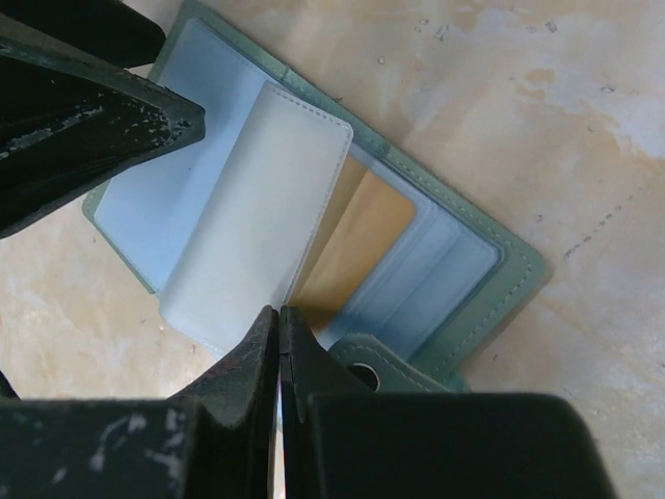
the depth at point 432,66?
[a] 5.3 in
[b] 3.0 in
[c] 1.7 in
a
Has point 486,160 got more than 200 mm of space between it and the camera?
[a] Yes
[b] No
b
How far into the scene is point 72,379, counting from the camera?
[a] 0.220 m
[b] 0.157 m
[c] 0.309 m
a
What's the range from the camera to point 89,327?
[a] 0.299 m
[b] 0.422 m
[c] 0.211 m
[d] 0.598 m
c
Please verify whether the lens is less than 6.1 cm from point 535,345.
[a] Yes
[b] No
b
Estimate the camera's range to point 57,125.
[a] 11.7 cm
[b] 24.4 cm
a
